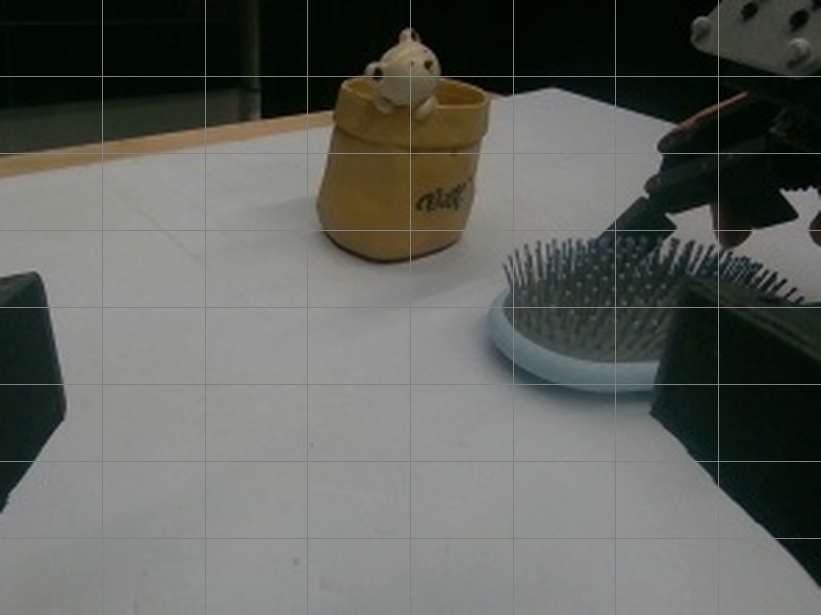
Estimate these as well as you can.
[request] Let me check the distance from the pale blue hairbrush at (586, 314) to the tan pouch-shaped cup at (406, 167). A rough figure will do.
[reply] 11cm.
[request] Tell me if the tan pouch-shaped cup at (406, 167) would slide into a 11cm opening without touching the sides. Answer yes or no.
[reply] Yes.
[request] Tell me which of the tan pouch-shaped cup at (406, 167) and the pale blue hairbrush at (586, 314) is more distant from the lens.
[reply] The tan pouch-shaped cup.
